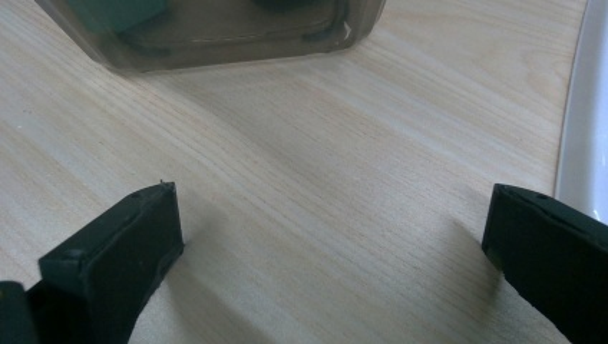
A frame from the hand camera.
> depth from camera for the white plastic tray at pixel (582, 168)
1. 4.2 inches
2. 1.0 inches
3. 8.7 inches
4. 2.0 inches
1. 4.2 inches
